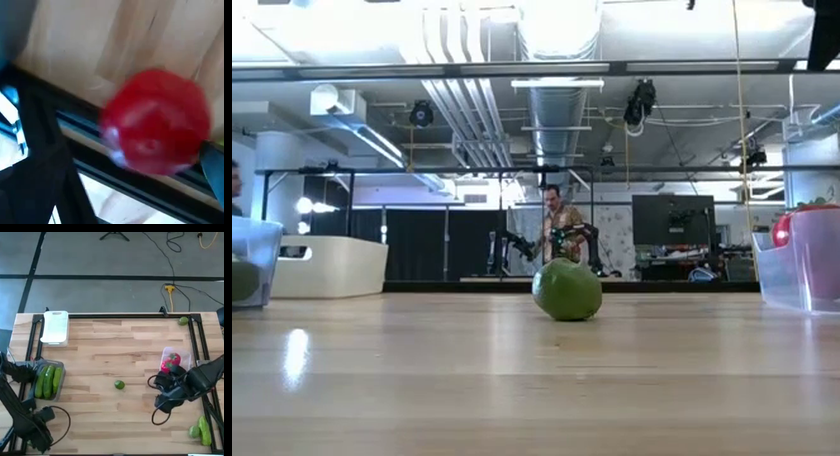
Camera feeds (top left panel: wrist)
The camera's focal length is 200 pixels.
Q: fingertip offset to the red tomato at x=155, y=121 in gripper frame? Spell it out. thirteen millimetres to the right / eleven millimetres up / twelve millimetres forward
